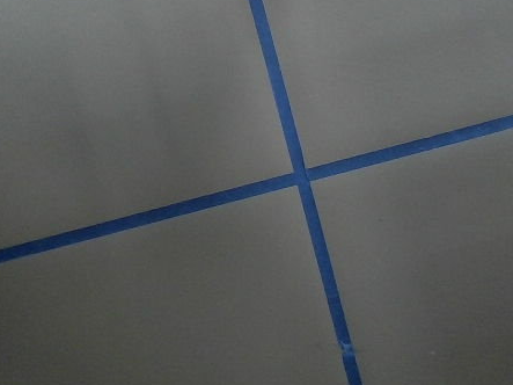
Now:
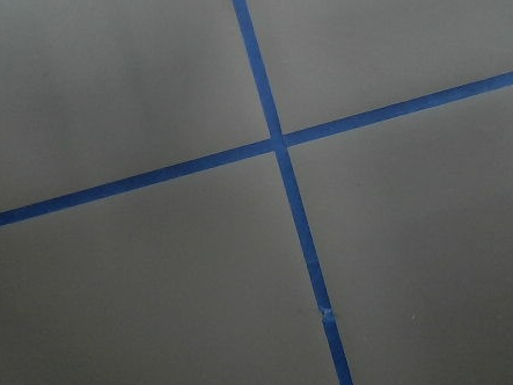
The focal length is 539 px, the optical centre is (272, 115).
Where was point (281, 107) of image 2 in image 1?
[305, 141]
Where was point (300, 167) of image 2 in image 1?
[323, 202]
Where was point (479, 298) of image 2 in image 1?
[500, 335]
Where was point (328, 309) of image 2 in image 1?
[347, 343]
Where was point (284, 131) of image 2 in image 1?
[307, 165]
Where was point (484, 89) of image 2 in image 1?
[507, 127]
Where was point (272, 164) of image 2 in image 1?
[295, 198]
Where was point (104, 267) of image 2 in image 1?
[126, 299]
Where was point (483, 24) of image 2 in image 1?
[506, 62]
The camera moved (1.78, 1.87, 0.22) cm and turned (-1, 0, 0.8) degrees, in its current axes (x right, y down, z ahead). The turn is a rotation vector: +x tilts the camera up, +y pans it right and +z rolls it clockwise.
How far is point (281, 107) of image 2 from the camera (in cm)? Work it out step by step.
Same point in image 1: (305, 141)
Lens distortion: small
Without the rotation = (305, 141) rotated by (1, 0, -0.8) degrees = (305, 131)
Shift in x = 305 - 281 = 24 px
Pixels from centre = 305 - 272 = 33 px
Depth = (focal length * move right - pixels from centre * move ahead) / shift = (539 * 1.78 - 33 * 0.22) / 24 = (959.42 - 7.26) / 24 = 952.16 / 24 = 39.7 cm
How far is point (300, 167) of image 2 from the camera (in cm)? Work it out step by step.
Same point in image 1: (323, 202)
Lens distortion: small
Without the rotation = (323, 202) rotated by (1, 0, -0.8) degrees = (324, 192)
Shift in y = 192 - 167 = 25 px
Pixels from centre = 192 - 115 = 77 px
Depth = (focal length * move down - pixels from centre * move ahead) / shift = (539 * 1.87 - 77 * 0.22) / 25 = (1007.93 - 16.94) / 25 = 990.99 / 25 = 39.6 cm
